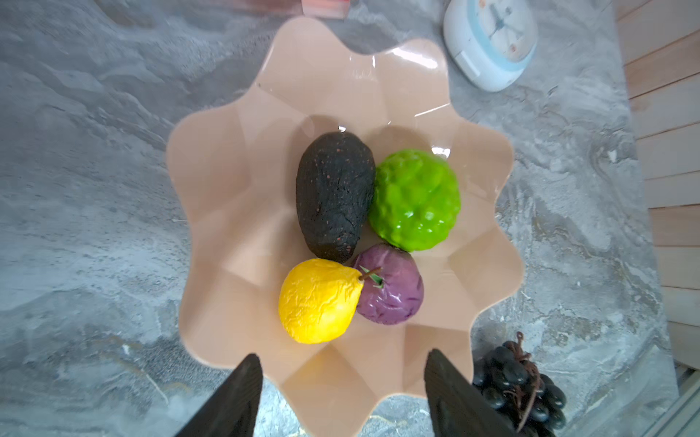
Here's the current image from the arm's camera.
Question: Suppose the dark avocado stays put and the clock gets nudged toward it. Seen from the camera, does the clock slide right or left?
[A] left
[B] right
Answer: [A]

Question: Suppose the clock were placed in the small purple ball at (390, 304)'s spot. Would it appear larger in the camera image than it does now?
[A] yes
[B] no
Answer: [A]

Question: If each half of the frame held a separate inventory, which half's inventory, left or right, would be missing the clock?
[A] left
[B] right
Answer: [A]

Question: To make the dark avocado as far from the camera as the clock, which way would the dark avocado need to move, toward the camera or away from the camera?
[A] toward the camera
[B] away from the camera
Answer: [B]

